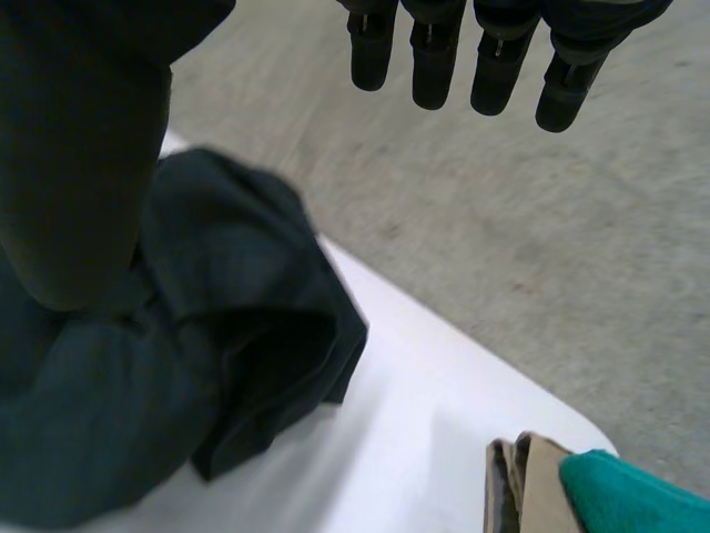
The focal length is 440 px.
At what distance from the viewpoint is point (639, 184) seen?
1.811 ft

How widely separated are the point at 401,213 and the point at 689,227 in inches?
14.45

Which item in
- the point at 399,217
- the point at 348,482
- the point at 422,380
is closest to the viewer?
the point at 348,482

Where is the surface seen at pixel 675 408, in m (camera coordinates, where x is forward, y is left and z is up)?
(0.599, -0.448, -0.201)

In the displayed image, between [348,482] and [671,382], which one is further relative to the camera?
[671,382]

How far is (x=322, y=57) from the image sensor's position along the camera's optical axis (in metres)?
0.620

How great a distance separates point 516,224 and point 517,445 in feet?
1.055

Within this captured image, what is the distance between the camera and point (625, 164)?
0.554 meters

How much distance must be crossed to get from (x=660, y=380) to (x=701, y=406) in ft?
0.194

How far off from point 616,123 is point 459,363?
1.189 feet

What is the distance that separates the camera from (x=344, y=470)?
1.092 feet

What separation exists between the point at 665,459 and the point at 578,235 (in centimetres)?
35.0

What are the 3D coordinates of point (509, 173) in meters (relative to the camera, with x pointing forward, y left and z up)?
(0.596, -0.217, 0.122)

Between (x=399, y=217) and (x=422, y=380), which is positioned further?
(x=399, y=217)

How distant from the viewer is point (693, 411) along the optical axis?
1.939 ft

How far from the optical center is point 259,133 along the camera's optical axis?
0.685 metres

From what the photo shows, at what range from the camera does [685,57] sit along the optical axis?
0.504 m

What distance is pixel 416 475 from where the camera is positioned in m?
0.364

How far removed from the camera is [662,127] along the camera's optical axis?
53.4cm

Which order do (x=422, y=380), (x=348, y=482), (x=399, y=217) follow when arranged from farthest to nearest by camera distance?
1. (x=399, y=217)
2. (x=422, y=380)
3. (x=348, y=482)

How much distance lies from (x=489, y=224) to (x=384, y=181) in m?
0.163

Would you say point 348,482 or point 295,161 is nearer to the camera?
point 348,482

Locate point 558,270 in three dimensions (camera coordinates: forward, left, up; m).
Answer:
(0.605, -0.288, -0.010)
